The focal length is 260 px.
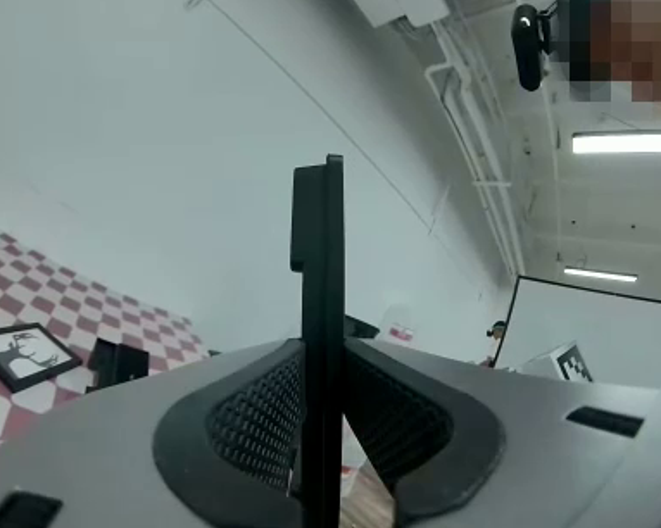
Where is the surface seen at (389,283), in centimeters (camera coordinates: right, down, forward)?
(48.5, 17.2, 217.3)

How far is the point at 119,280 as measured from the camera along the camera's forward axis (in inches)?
36.38

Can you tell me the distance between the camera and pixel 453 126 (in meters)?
1.793

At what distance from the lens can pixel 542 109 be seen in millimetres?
1948

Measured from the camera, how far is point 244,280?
1320 mm

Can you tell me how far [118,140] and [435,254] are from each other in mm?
2707

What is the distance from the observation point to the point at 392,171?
1.930 metres

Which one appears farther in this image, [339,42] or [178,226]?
[339,42]

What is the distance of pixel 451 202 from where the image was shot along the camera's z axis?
8.849 ft

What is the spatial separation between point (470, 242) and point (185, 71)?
3492mm

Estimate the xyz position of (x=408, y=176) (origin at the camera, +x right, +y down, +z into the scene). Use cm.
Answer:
(66.8, -72.2, 207.8)

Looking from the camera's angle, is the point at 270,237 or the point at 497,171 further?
the point at 497,171

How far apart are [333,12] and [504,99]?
6.505 feet

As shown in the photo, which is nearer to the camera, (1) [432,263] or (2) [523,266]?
(1) [432,263]

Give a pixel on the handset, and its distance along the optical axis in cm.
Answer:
(320, 352), 11.4 cm

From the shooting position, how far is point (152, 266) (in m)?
1.009

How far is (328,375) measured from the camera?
0.371ft

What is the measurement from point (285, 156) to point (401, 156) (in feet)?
3.628
